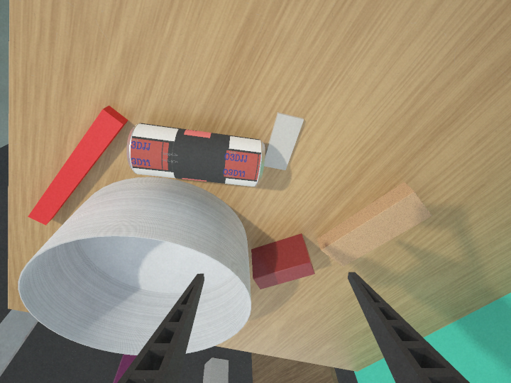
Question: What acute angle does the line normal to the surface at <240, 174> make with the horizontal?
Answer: 87°

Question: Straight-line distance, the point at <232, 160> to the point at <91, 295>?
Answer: 12.6 in

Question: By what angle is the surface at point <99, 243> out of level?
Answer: 0°

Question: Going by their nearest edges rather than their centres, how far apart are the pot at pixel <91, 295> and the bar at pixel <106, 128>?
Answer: 0.7 in

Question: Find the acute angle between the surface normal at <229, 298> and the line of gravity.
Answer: 89°

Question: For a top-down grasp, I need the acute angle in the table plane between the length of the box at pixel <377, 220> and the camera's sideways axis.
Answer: 45°

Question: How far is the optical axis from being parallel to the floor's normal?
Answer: 35°

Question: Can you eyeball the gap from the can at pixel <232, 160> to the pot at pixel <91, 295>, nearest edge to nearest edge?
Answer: 0.9 in

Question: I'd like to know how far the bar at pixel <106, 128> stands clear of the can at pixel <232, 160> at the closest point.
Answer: 0.6 in

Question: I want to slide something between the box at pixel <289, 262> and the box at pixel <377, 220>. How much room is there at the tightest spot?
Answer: 0.8 in

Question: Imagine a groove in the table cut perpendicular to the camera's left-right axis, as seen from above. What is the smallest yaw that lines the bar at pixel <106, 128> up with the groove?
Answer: 52°

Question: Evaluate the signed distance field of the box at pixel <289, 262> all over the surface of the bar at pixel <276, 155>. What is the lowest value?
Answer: 4.8 in

